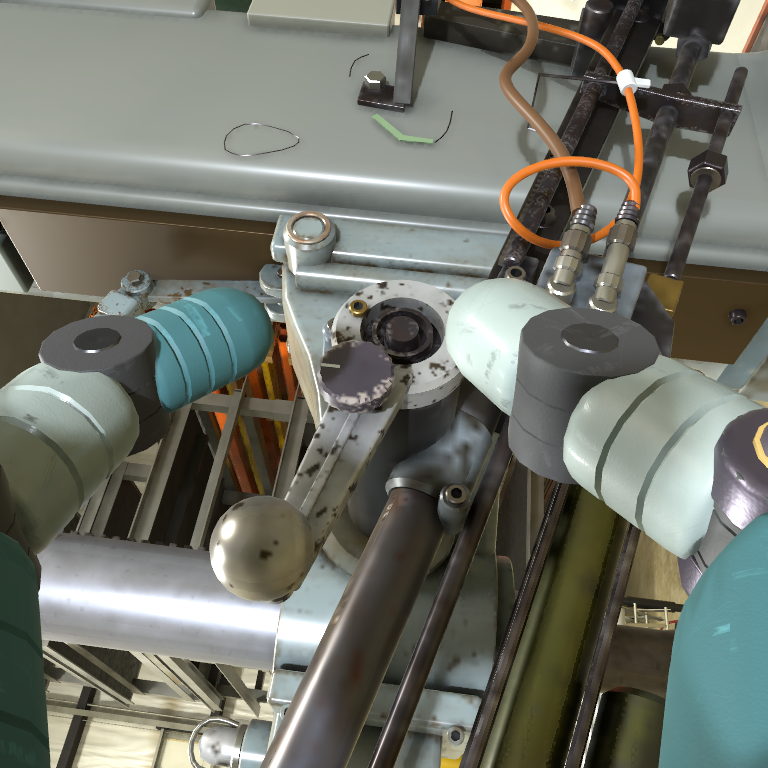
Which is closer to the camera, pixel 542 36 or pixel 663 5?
pixel 663 5

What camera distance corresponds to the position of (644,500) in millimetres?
146

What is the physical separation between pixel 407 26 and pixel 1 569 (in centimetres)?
61.0

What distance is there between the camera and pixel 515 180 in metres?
0.397

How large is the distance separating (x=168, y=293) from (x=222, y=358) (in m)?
0.500

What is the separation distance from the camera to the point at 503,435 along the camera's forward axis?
1.188ft

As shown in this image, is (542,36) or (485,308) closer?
(485,308)

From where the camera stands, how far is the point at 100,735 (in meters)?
7.433

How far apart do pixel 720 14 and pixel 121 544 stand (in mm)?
589

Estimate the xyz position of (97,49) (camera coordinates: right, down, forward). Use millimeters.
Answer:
(-271, -316, 684)

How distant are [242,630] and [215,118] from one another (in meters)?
0.427

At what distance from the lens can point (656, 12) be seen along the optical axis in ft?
2.022

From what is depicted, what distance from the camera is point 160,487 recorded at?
4.489m

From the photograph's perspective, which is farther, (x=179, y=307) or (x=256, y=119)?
(x=256, y=119)

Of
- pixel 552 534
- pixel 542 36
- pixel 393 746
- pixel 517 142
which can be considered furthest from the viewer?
pixel 542 36

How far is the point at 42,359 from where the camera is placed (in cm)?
16.3

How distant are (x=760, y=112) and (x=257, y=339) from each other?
0.625 m

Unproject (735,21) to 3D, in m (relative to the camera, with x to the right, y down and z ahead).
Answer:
(1.146, -1.182, 2.358)

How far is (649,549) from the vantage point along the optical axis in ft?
13.906

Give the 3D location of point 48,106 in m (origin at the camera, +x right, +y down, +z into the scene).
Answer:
(-0.295, -0.244, 0.636)

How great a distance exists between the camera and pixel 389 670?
43.0 centimetres

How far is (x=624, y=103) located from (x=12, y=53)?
555 mm

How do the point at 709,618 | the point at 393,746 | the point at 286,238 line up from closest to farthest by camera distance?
the point at 709,618 < the point at 393,746 < the point at 286,238
